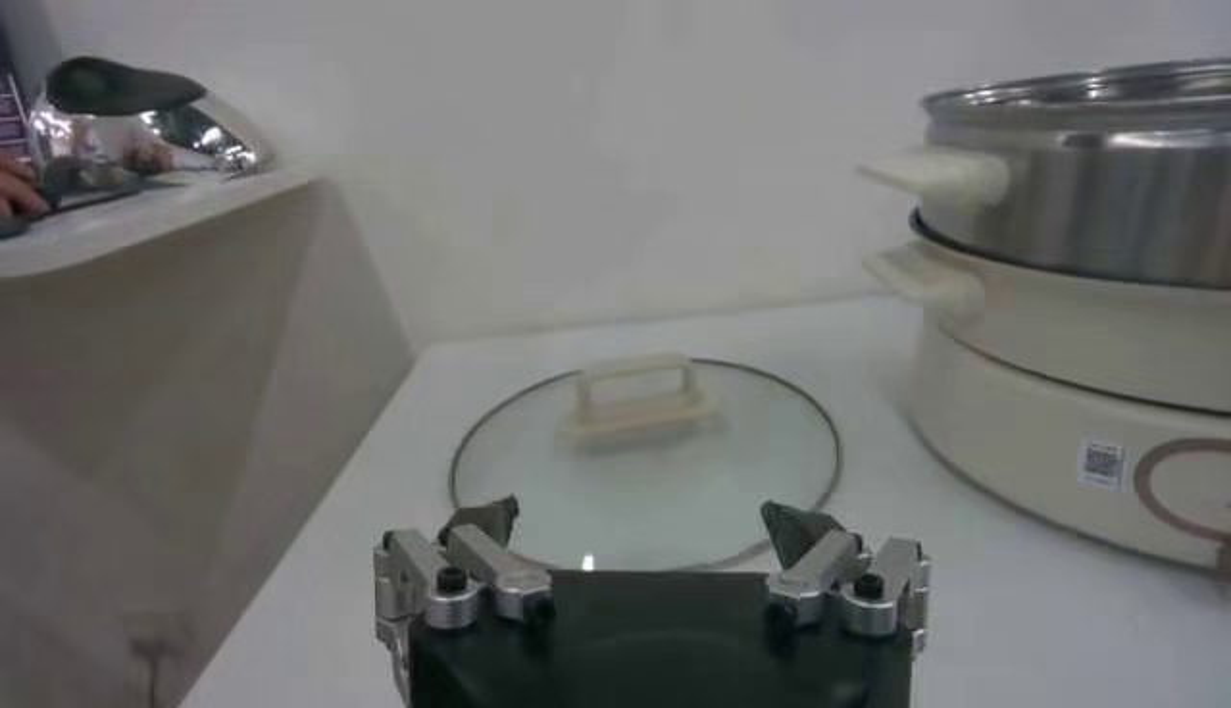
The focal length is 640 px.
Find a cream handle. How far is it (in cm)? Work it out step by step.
Position in the image: (678, 406)
Edges: (577, 402), (697, 383)
Size in pixels = √((697 - 577)² + (402 - 383)²) = 121 px
Physical size ≈ 8.6 cm
Depth = focal length · physical size / size in pixels = 640 · 8.6 / 121 = 45.5 cm
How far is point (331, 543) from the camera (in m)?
0.40
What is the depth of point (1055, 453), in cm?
32.3
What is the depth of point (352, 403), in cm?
74.4
